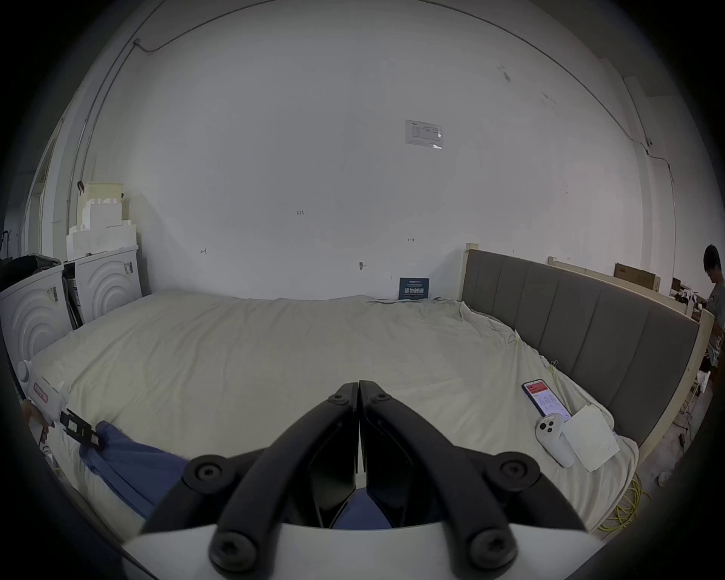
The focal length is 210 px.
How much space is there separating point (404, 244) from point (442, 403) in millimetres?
887

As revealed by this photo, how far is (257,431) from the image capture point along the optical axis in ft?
1.051

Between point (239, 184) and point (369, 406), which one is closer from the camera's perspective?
point (369, 406)

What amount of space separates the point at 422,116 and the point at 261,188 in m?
1.006

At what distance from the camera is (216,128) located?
86.7cm

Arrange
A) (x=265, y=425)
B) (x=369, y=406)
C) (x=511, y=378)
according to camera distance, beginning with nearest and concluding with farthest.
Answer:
(x=369, y=406), (x=265, y=425), (x=511, y=378)

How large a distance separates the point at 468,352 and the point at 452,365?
3.84 inches

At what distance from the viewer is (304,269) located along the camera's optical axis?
3.745 ft

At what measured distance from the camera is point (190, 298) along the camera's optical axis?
3.207 ft

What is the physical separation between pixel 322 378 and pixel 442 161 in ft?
3.997

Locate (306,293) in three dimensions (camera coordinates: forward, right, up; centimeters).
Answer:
(117.6, -31.3, -1.6)

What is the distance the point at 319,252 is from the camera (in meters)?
1.124

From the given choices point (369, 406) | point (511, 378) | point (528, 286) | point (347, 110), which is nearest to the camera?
point (369, 406)

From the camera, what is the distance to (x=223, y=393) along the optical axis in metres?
0.394

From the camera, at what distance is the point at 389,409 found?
7.5 centimetres

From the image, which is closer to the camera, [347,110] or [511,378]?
[511,378]

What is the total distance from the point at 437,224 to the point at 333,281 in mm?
660

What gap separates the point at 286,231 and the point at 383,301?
641mm

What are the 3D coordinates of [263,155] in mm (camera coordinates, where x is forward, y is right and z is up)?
(959, -555, 751)

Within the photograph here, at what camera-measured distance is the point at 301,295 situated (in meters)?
1.176

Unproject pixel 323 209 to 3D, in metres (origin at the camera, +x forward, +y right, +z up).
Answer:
(1.067, -0.209, 0.428)

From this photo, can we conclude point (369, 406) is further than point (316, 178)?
No

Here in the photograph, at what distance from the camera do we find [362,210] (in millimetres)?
1082
